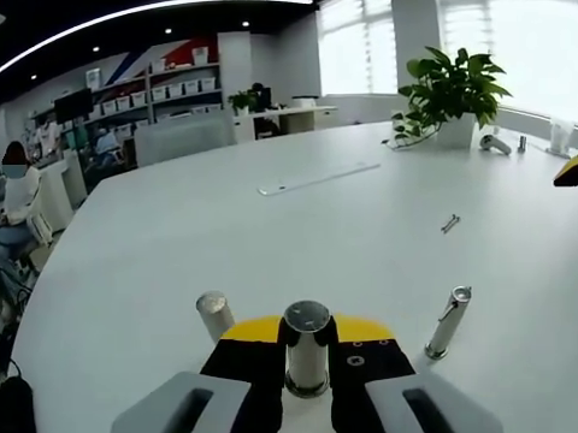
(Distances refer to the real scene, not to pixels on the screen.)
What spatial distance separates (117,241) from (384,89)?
3.38 m

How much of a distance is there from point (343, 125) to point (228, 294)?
3893 millimetres

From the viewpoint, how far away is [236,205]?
43.6cm

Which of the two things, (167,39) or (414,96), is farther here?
(167,39)

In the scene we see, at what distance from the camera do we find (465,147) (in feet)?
2.35

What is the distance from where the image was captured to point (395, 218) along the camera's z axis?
34.3 cm

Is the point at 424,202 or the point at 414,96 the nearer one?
the point at 424,202

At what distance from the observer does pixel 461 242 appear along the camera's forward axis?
0.27 m

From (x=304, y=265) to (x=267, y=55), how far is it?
581.4 centimetres

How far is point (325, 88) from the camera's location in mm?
3950

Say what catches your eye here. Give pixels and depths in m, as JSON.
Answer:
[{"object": "upright silver metal pin", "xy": [307, 359], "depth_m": 0.107}]

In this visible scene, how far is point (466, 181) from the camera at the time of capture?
443mm

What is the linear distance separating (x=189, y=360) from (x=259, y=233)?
20.1 centimetres

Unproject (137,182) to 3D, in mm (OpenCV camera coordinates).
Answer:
(-453, -97, 663)

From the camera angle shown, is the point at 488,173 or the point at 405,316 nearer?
the point at 405,316

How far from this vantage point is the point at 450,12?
156.4 centimetres

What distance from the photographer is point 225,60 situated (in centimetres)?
443.3

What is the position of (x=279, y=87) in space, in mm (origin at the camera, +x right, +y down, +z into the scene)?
(-227, -2863, 5160)
